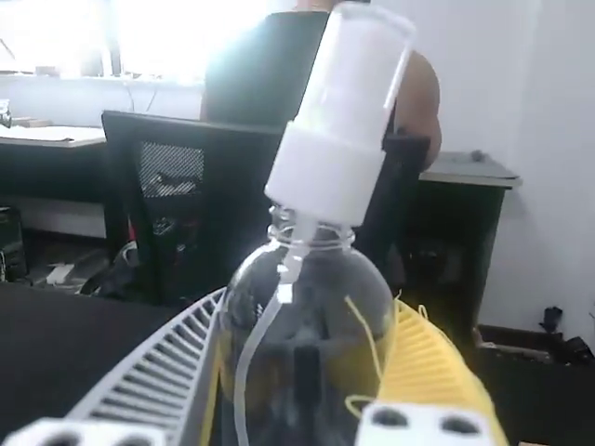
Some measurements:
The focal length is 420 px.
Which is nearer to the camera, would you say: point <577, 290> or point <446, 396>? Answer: Point <446, 396>.
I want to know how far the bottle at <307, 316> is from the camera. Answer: 100 mm.
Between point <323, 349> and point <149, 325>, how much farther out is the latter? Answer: 334 mm.
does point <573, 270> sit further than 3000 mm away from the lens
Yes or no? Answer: No.
